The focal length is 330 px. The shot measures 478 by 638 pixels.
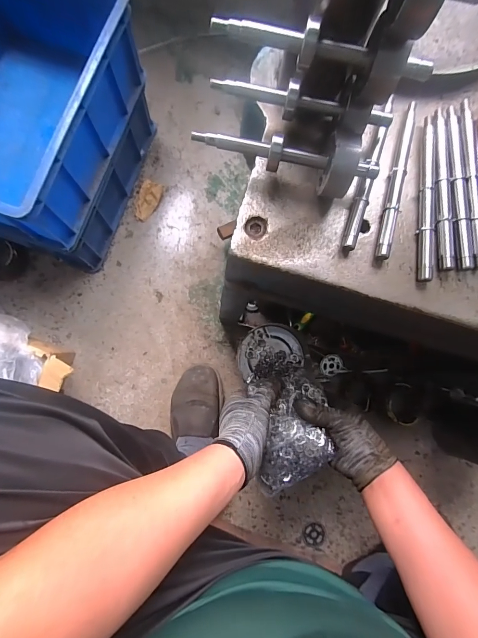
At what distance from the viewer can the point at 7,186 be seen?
0.596m

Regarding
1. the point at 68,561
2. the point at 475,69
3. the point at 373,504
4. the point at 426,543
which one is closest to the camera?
the point at 68,561

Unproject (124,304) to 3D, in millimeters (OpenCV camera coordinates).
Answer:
(-252, -31, 724)

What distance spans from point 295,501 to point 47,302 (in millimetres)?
680

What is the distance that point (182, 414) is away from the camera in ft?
2.125

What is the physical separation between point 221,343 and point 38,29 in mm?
679

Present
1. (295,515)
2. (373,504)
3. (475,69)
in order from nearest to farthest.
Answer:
(475,69), (373,504), (295,515)

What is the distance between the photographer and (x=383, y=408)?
2.352ft

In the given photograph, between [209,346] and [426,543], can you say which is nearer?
[426,543]

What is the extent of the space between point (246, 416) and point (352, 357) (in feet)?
1.249

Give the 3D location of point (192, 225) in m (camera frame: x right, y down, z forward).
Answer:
(-0.108, -0.216, 0.760)

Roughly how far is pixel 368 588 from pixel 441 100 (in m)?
0.759

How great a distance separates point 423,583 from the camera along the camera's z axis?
0.351m

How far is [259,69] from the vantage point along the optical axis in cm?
32.5

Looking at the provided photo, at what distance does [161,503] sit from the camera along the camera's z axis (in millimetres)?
304

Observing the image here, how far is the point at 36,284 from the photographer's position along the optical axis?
71.2 cm

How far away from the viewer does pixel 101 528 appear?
263 mm

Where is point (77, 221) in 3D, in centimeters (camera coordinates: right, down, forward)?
(-28.4, -17.2, 57.7)

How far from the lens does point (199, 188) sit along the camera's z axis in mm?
771

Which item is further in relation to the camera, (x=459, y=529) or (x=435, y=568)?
(x=459, y=529)

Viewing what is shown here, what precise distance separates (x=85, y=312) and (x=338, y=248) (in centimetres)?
59.2

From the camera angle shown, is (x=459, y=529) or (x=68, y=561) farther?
(x=459, y=529)

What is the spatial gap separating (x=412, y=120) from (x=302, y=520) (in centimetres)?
72.2
